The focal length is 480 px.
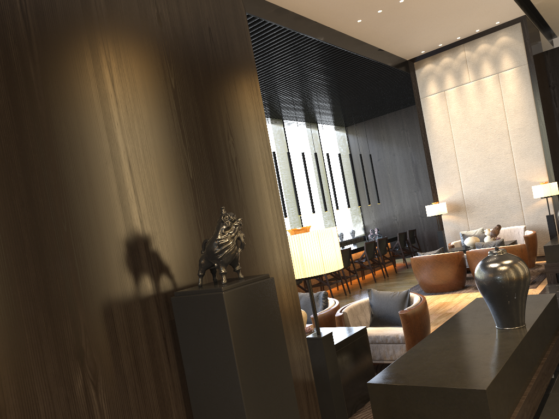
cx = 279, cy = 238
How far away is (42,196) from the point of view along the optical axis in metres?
1.32

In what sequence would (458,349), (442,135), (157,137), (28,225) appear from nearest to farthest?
(28,225) < (157,137) < (458,349) < (442,135)

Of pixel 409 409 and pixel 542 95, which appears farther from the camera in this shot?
pixel 542 95

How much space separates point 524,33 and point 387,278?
5021 millimetres

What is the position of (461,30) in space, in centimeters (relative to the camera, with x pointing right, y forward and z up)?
(312, 831, 358)

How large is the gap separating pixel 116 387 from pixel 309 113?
1054 centimetres

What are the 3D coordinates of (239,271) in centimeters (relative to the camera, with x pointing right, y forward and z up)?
(-13, 155, -11)

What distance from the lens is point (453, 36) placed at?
8580 mm

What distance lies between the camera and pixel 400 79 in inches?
386

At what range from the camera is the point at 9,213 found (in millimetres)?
1244

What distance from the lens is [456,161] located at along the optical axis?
9135 millimetres

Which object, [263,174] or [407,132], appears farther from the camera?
[407,132]

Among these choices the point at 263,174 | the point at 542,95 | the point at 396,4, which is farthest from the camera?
the point at 542,95

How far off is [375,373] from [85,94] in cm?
341

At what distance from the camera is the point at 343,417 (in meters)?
2.44

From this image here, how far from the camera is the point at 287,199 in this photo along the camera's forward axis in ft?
37.0

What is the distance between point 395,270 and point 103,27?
9.48m

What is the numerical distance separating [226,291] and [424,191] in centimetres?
1199

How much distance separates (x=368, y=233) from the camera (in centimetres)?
1379

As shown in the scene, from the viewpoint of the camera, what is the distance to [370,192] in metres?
13.6

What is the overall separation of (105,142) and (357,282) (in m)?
9.01

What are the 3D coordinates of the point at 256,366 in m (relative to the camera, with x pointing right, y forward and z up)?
(-0.07, 1.46, -0.39)

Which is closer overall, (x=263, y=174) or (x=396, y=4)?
(x=263, y=174)
